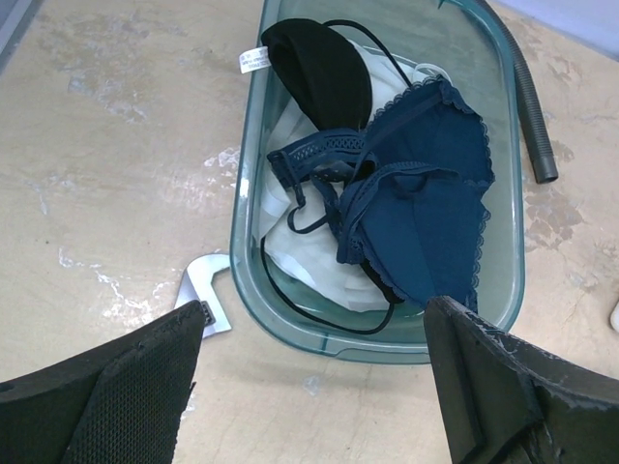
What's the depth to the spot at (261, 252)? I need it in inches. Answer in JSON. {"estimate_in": 14.8}
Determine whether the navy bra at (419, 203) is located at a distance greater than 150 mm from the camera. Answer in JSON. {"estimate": true}
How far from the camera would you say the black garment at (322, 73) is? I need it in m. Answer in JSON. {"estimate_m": 0.344}
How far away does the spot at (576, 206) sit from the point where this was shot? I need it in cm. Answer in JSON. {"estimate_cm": 48.1}
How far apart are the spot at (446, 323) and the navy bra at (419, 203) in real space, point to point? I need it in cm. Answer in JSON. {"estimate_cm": 24.1}
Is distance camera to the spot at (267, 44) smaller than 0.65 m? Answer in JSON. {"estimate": true}
